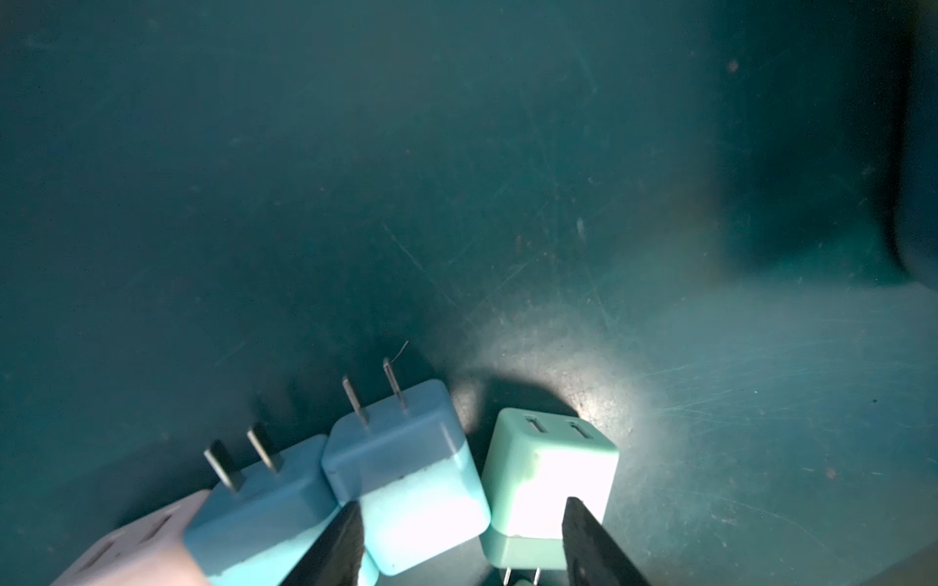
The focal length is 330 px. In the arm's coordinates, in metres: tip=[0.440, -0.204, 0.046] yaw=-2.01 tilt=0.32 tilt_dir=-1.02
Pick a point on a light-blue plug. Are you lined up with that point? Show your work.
Light-blue plug: at (406, 471)
Where the gripper would land: (461, 487)
Error right in the picture ~ -0.017 m
Error up in the picture ~ 0.008 m
Picture right, in the arm's axes = (cos(yaw), sin(yaw)) = (cos(-2.01), sin(-2.01)) = (-0.425, -0.905)
Picture up, in the arm's axes = (-sin(yaw), cos(yaw)) = (0.905, -0.425)
Move = error right * picture right + error up * picture up = -0.017 * (-0.425, -0.905) + 0.008 * (0.905, -0.425) = (0.014, 0.012) m
Goal = tip + move = (0.440, -0.204) + (0.014, 0.012) = (0.454, -0.192) m
Distance to move = sqrt(0.014**2 + 0.012**2) = 0.018 m
Lined up (within 0.02 m)? 0.018 < 0.02, so yes
